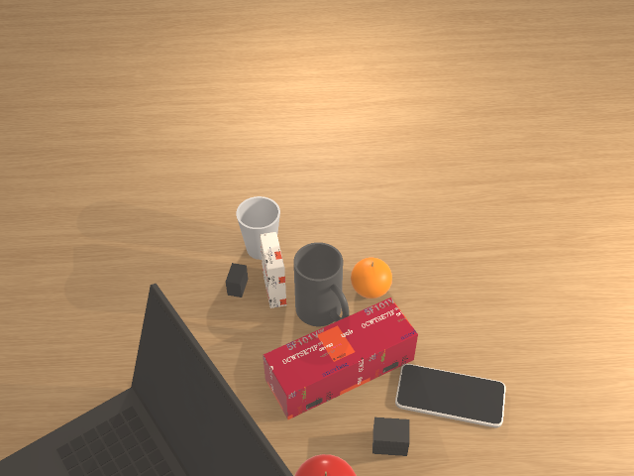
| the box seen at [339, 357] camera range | 1071 millimeters |
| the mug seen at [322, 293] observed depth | 1121 millimeters |
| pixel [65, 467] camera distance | 1027 millimeters |
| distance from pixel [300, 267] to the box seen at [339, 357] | 157 millimeters |
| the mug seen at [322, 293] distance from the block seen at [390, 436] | 217 millimeters |
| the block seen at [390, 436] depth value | 1028 millimeters |
